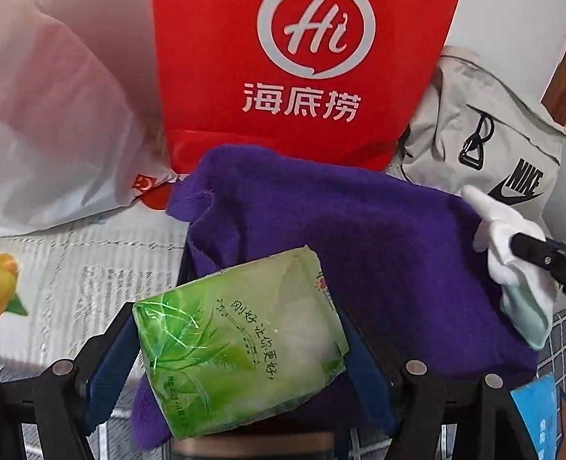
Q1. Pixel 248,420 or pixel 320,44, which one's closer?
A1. Pixel 248,420, by the look of it.

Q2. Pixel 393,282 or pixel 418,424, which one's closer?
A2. Pixel 418,424, by the look of it.

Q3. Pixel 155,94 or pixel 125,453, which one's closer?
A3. Pixel 125,453, by the look of it.

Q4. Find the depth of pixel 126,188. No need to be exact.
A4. Pixel 126,188 sits about 23 cm away.

